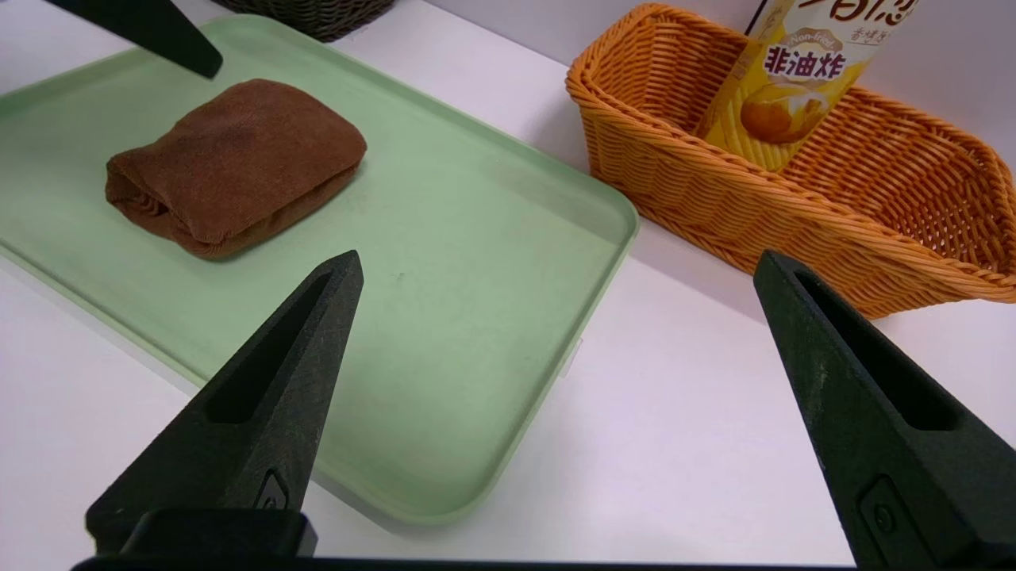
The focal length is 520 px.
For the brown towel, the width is 0.08m.
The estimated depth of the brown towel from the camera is 0.27m.
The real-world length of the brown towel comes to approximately 0.12m.
